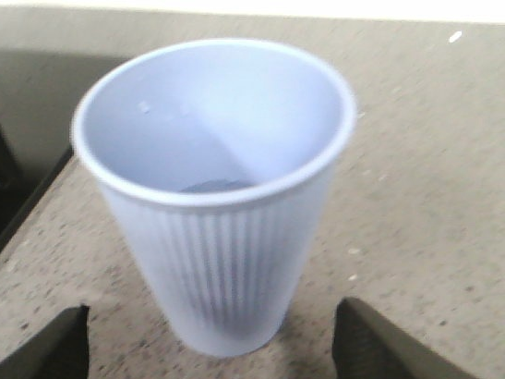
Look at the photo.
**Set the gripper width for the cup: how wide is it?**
0.076 meters.

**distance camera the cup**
0.175 meters.

